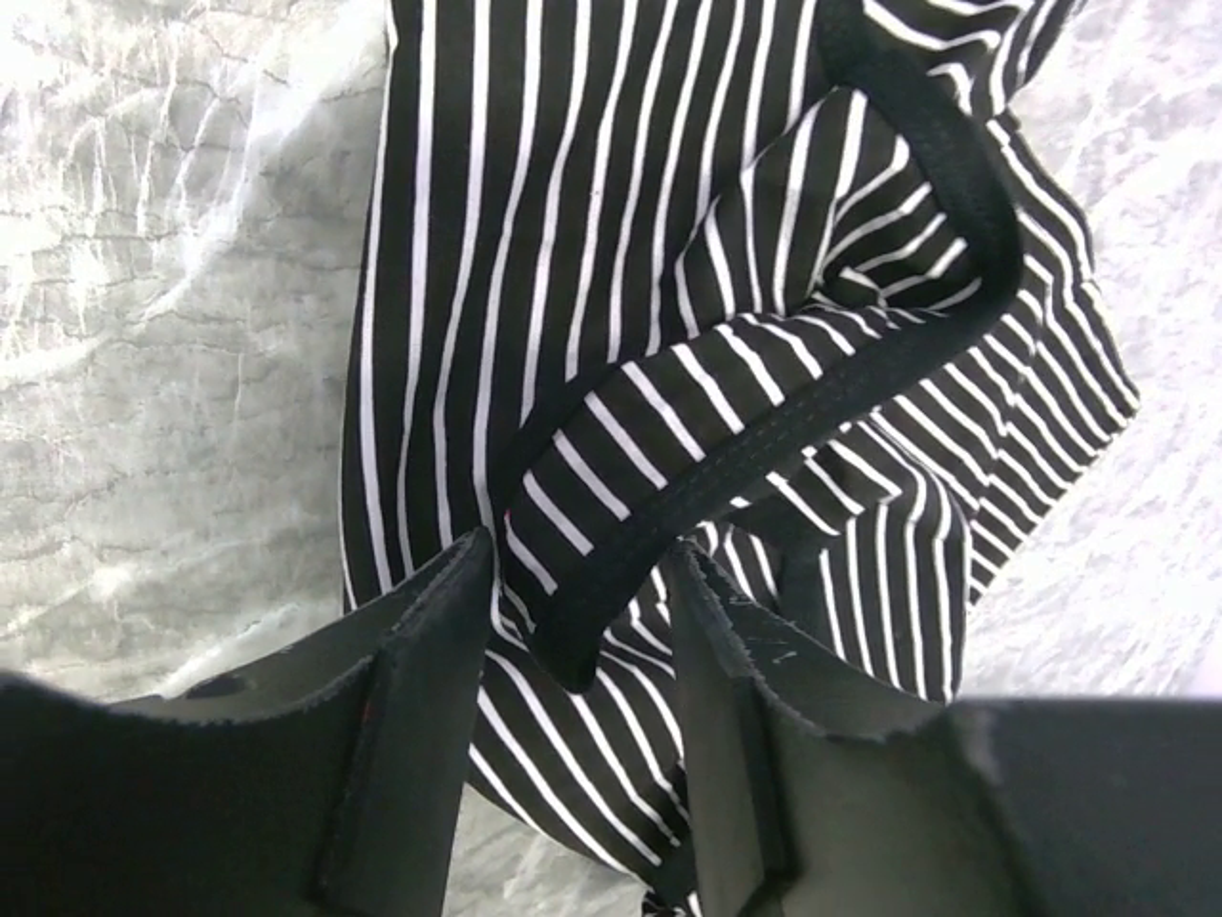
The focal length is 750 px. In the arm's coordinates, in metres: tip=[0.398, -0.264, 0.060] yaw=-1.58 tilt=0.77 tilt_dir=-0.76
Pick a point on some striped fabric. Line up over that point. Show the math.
Striped fabric: at (642, 228)
Spot straight below the gripper: (536, 520)
Gap right in the picture ≈ 0.036 m
Gap up in the picture ≈ 0.060 m
Picture right, in the arm's axes = (cos(yaw), sin(yaw)) = (cos(-1.58), sin(-1.58)) = (-0.009, -1.000)
Picture up, in the arm's axes = (-sin(yaw), cos(yaw)) = (1.000, -0.009)
Move = gap right * picture right + gap up * picture up = 0.036 * (-0.009, -1.000) + 0.060 * (1.000, -0.009) = (0.060, -0.037) m
Target = tip + move = (0.398, -0.264) + (0.060, -0.037) = (0.458, -0.301) m
Distance to move = sqrt(0.060^2 + (-0.037)^2) = 0.070 m
Lined up before the move (within 0.02 m)? 0.070 >= 0.02, so no
